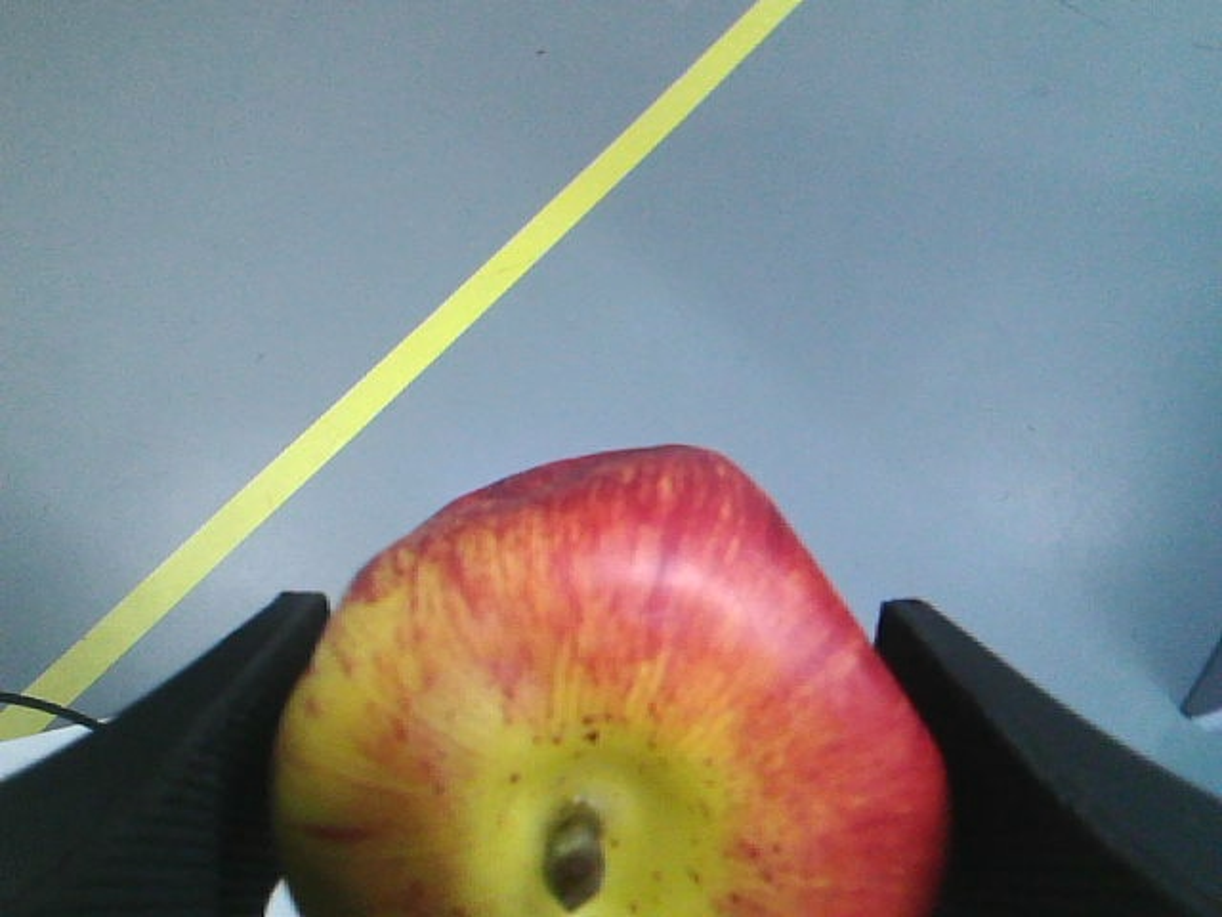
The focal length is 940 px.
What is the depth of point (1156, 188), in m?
1.348
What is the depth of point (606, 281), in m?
1.335
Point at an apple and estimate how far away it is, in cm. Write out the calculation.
Location: (596, 698)
Edges: (300, 681), (894, 681)
Span in pixels = 894 − 300 = 594 px
Physical span ≈ 6.1 cm
Distance from the camera = focal length × physical span ÷ span in pixels = 940 × 6.1 ÷ 594 = 9.7 cm
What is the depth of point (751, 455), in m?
1.210
